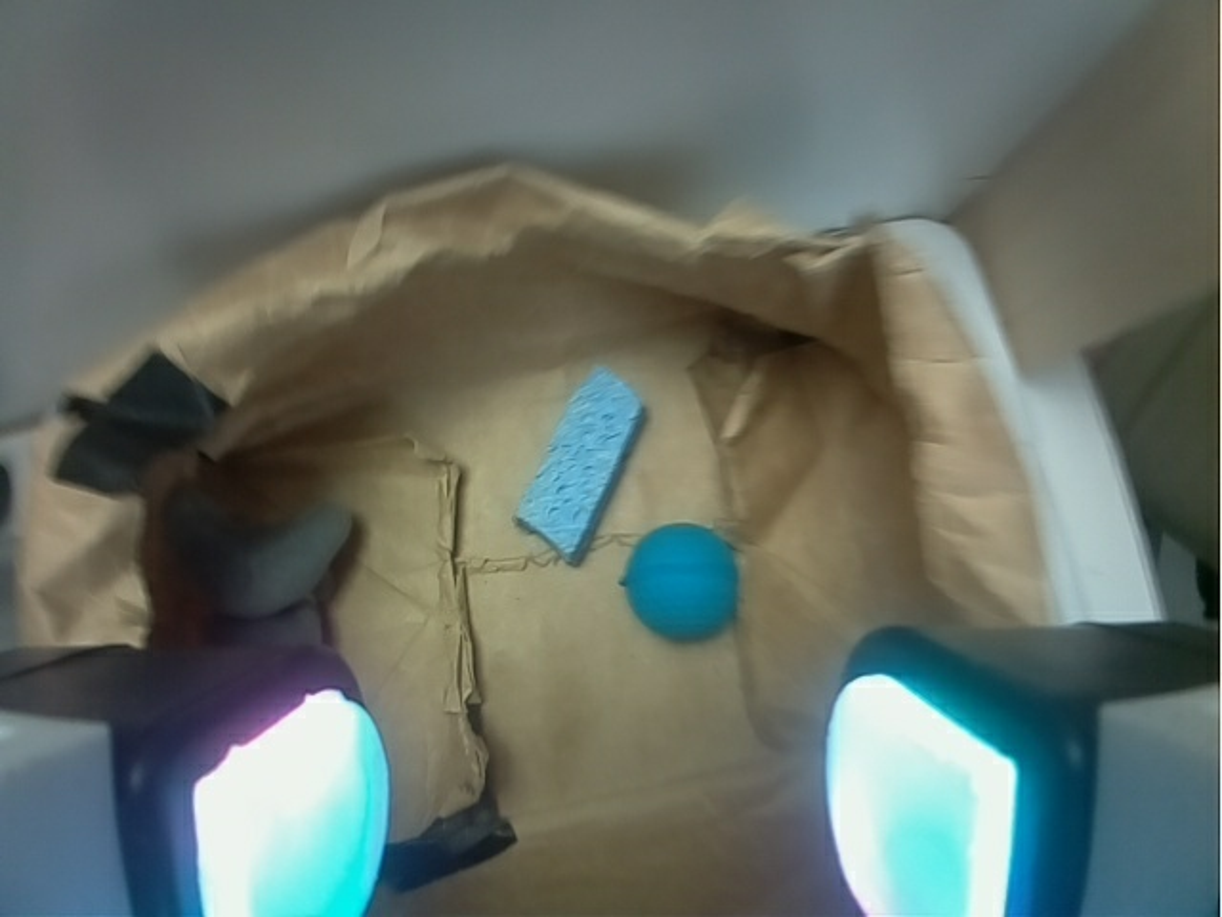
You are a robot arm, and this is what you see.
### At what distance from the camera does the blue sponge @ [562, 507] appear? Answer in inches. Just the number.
9.2

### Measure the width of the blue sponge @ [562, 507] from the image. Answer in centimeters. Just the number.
2.8

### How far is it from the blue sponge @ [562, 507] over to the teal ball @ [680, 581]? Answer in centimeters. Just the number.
5.1

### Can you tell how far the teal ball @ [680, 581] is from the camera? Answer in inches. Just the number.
8.9

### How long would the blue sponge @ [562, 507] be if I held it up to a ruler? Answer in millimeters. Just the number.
65

